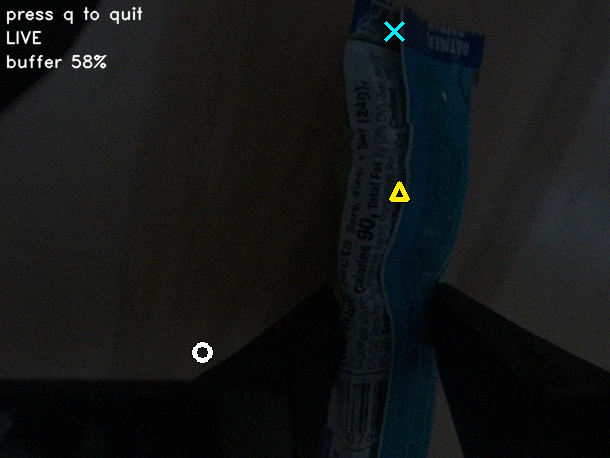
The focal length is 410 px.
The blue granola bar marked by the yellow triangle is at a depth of 78 millimetres.
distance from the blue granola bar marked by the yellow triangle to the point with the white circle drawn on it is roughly 62 millimetres
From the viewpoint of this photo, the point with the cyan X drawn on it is 75 millimetres away.
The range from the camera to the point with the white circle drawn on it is 103 millimetres.
